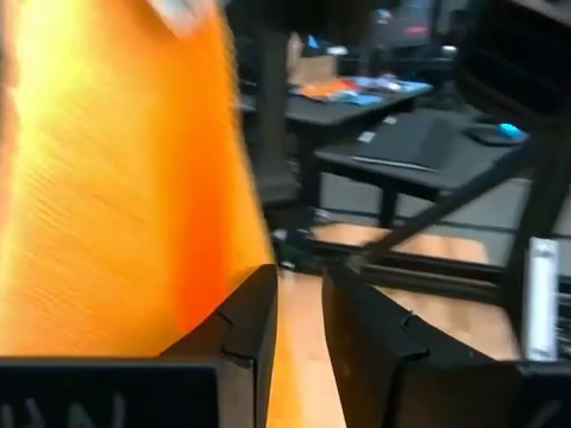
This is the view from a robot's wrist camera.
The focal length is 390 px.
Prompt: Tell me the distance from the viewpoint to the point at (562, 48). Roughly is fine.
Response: Roughly 4 in.

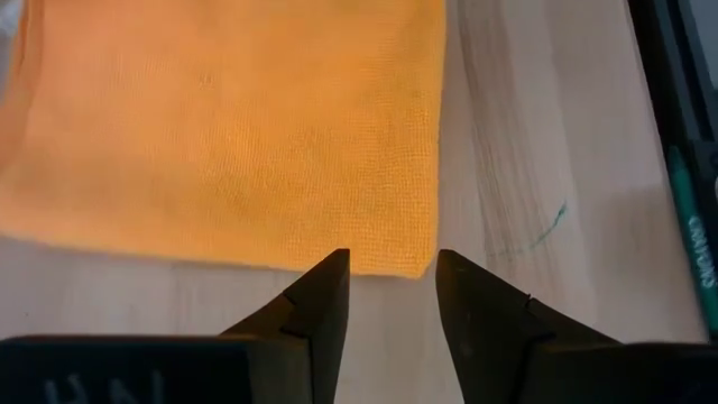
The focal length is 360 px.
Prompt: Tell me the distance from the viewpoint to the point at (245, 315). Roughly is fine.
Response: Roughly 6 in.

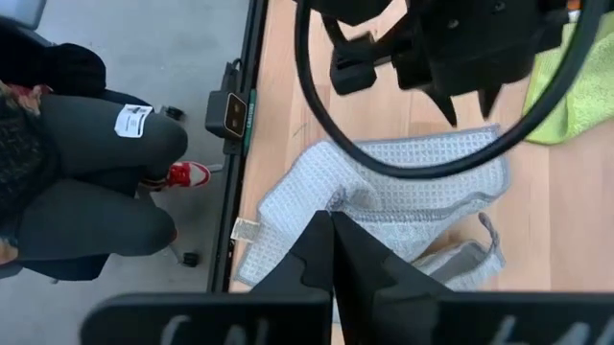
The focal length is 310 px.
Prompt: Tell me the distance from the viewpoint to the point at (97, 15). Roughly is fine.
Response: Roughly 61 in.

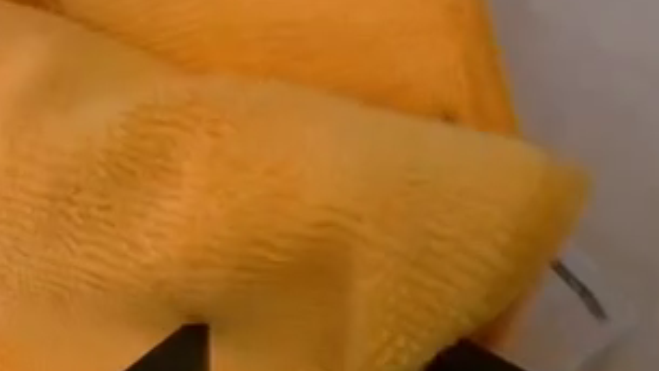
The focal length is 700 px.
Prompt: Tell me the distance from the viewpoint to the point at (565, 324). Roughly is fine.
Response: Roughly 5 in.

